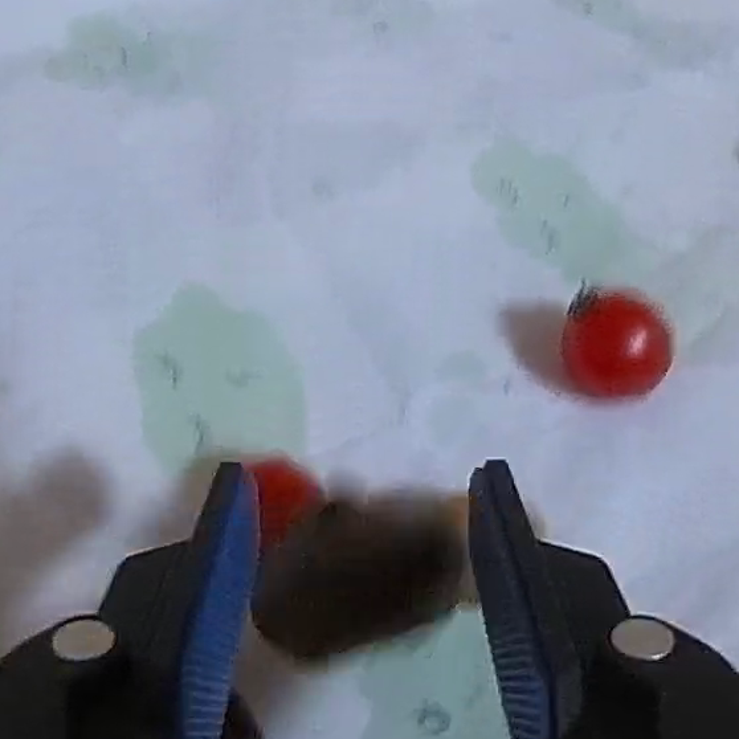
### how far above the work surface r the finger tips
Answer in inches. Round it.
2 in

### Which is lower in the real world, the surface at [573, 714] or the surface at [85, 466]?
The surface at [85, 466]

